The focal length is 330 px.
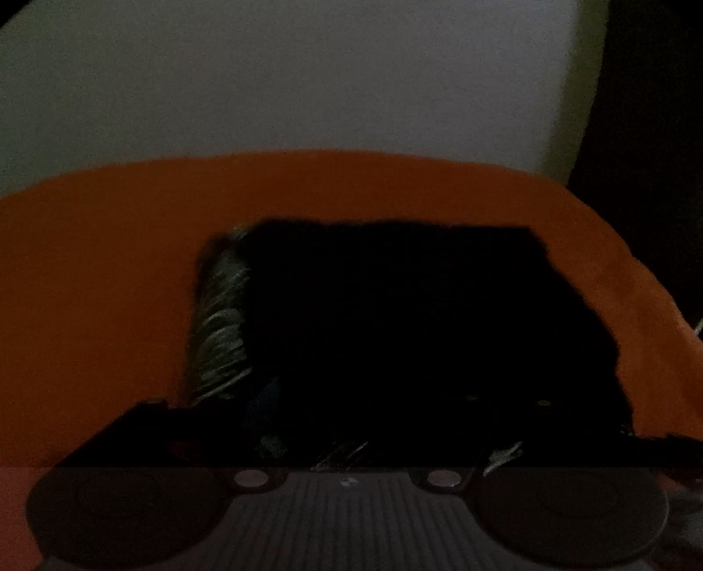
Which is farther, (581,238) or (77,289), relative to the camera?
(581,238)

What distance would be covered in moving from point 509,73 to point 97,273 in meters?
0.923

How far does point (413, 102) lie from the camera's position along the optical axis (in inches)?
24.48

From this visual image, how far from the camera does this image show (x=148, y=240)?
272mm

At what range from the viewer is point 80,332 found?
188 mm

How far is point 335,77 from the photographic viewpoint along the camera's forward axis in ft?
1.800

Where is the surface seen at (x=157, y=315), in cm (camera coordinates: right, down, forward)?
(-14.0, 0.7, 21.4)

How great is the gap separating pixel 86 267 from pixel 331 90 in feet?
1.848

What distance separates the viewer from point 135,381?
174 mm

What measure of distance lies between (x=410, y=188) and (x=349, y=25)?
41.3 cm

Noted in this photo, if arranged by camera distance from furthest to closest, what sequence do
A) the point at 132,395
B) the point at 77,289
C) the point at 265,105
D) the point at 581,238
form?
the point at 265,105 → the point at 581,238 → the point at 77,289 → the point at 132,395

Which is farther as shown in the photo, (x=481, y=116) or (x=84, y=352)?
(x=481, y=116)

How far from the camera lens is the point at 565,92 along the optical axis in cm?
64.4

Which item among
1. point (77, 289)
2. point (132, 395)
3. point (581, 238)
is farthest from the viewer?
point (581, 238)

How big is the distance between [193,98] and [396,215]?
1.556ft

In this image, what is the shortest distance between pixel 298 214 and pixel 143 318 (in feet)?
0.619

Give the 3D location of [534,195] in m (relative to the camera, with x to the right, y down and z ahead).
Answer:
(0.342, -0.200, 0.502)

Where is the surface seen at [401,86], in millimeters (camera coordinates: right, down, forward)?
(121, -478, 591)

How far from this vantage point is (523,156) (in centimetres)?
77.6

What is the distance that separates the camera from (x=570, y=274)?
1.079 ft

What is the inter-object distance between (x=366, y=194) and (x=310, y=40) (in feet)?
1.328

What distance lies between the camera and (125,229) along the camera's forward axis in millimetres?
279
